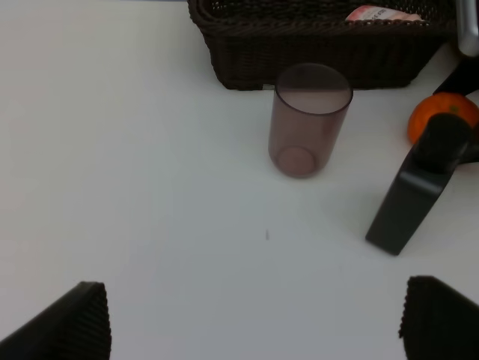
Q1. What length does the cup @ x=308, y=121 have, in cm? Reply in plain English.
A1. around 11.2 centimeters

Q2. How wide is the cup @ x=308, y=121 where the fingers would close on it, in cm? Reply in plain English.
A2. It measures about 6.4 centimeters.

Q3. The cup @ x=308, y=121 to the pump bottle @ x=418, y=188, how far, in cm? Reply in plain English.
A3. Straight line: 10.5 centimeters.

